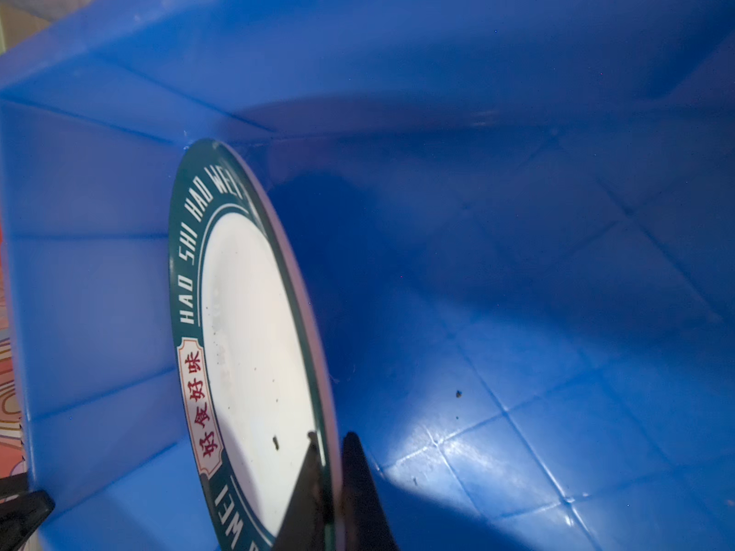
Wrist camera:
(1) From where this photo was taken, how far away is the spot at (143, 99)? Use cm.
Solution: Maybe 13.0 centimeters.
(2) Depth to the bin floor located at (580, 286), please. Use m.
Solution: 0.118 meters or so.
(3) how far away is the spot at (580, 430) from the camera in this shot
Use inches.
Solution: 4.8 inches or so.
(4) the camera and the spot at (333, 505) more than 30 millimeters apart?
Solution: Yes.
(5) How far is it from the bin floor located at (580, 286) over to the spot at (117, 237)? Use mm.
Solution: Just about 246 millimeters.
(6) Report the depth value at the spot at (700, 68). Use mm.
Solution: About 81 millimeters from the camera.
